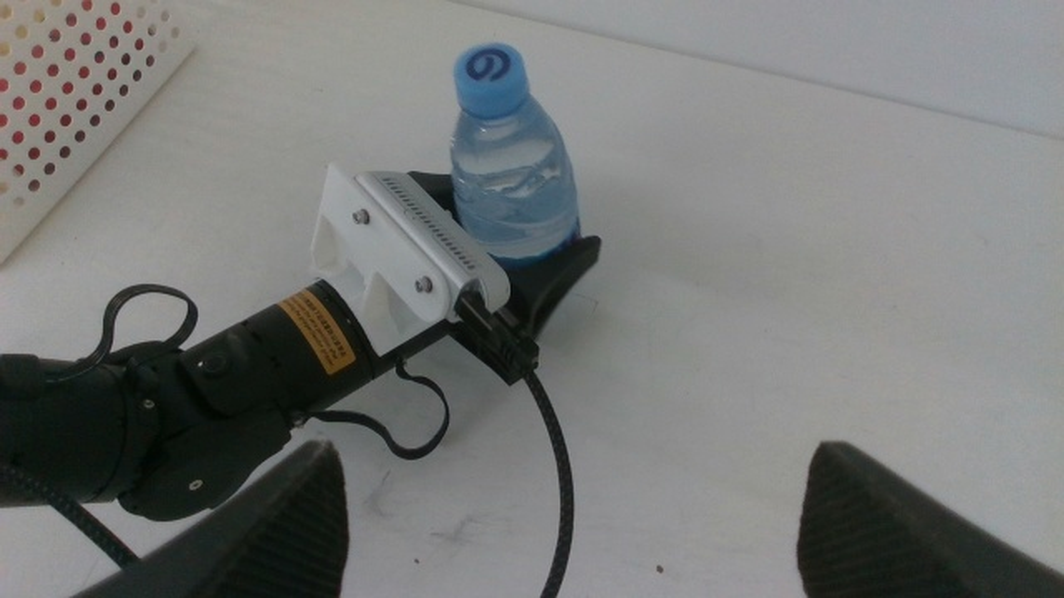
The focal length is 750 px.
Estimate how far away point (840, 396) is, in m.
0.40
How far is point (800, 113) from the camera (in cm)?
50.8
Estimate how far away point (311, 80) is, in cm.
56.8
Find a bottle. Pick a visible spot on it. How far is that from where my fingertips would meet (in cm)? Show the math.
Where the fingertips would meet: at (567, 505), depth ~ 11.9 cm
Bottle: at (511, 173), depth ~ 33.4 cm
Forward = object depth - fingertip depth = 33.4 - 11.9 = 21.5 cm
Right of the fingertips ~ -1.2 cm
Down from the fingertips ~ -9.0 cm
Distance = sqrt(forward**2 + right**2 + down**2) = sqrt(21.5**2 + (-1.2)**2 + (-9.0)**2) = 23.3 cm
